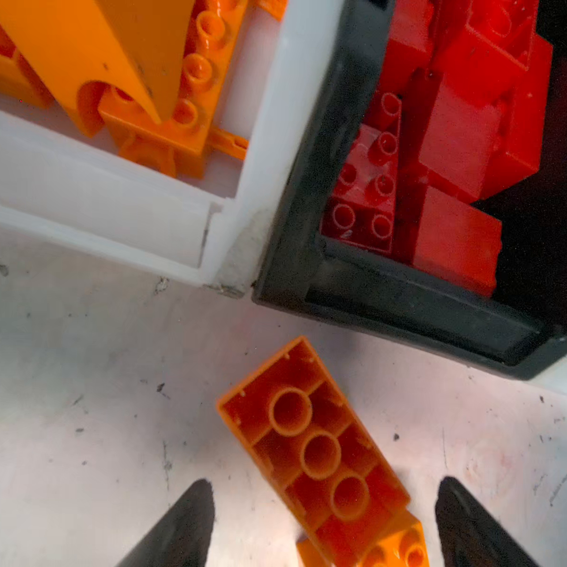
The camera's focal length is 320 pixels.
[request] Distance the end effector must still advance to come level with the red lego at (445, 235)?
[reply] 5.9 centimeters.
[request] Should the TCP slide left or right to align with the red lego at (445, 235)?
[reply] Right.
